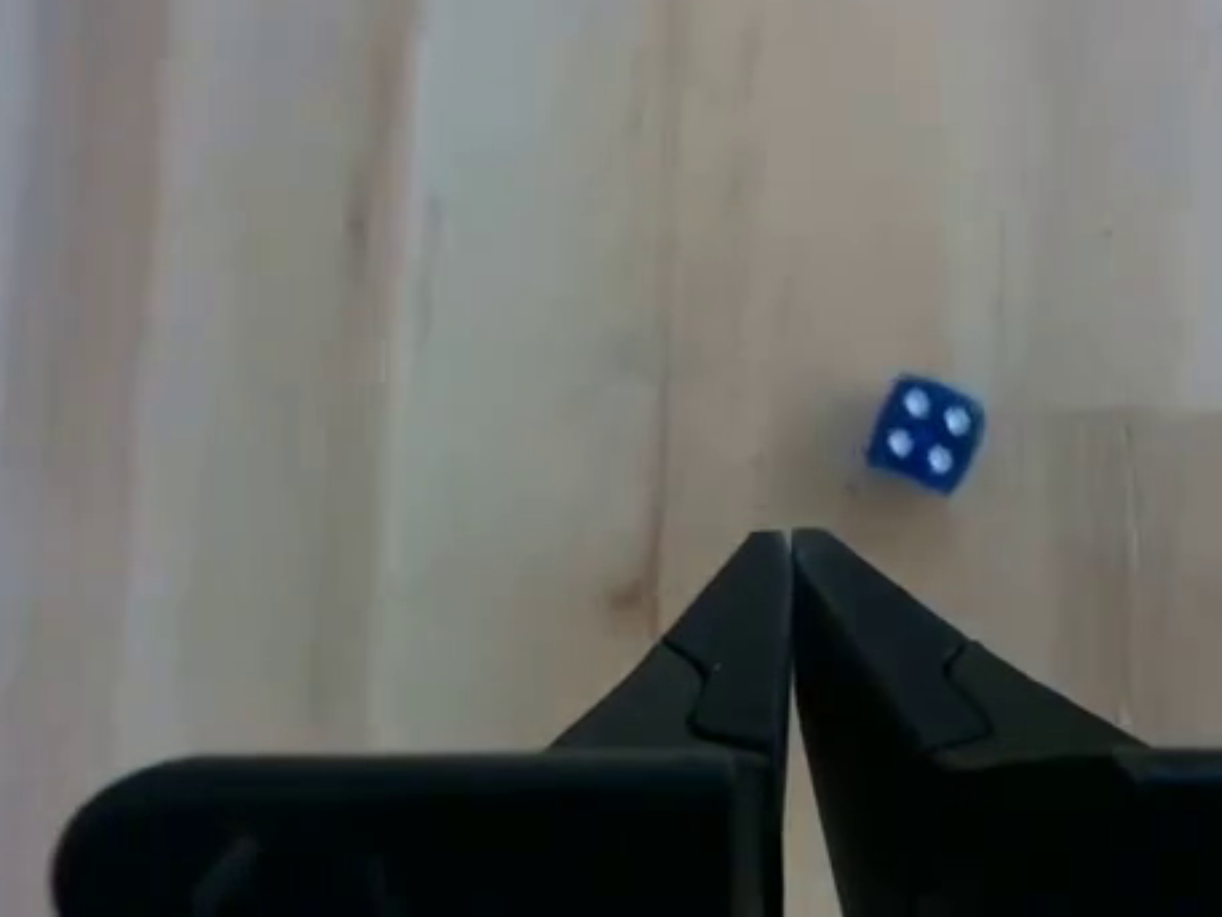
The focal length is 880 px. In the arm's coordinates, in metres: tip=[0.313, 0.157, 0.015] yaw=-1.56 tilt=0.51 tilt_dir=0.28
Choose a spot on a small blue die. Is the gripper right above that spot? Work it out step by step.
Small blue die: pixel (929, 434)
Where the gripper would land: (814, 575)
Offset right in the image ≈ 0.017 m
Offset up in the image ≈ 0.020 m
Image right, in the arm's axes = (cos(yaw), sin(yaw)) = (cos(-1.56), sin(-1.56)) = (0.011, -1.000)
Image up, in the arm's axes = (-sin(yaw), cos(yaw)) = (1.000, 0.011)
Move = offset right * image right + offset up * image up = 0.017 * (0.011, -1.000) + 0.020 * (1.000, 0.011) = (0.020, -0.017) m
Goal = tip + move = (0.313, 0.157) + (0.020, -0.017) = (0.333, 0.140) m
Length of the move = sqrt(0.020^2 + (-0.017)^2) = 0.026 m
Lined up (within 0.02 m)? 0.026 >= 0.02, so no
